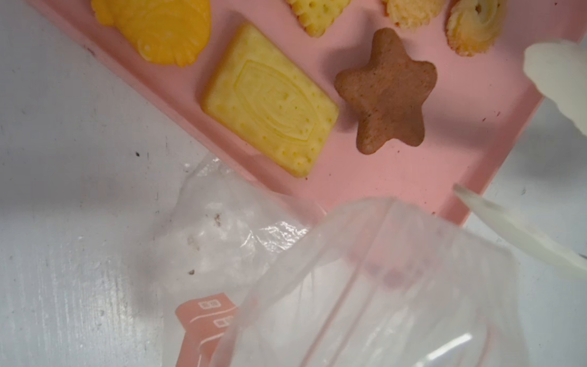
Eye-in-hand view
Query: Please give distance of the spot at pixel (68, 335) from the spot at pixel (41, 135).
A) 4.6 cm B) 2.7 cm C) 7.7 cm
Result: C
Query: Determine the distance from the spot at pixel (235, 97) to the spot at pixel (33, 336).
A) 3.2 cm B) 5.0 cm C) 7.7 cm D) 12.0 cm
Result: D
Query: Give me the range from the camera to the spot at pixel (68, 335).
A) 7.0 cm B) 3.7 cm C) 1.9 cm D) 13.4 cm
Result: D
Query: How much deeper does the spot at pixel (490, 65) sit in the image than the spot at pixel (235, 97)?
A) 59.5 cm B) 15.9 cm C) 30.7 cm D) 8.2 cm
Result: D
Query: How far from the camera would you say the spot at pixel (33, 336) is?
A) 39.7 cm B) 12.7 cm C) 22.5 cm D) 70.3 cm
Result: B
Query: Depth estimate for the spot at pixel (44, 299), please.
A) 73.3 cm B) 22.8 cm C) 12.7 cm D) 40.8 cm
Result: C
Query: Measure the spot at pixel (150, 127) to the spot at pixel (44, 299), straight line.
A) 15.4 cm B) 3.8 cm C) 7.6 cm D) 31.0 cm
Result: C
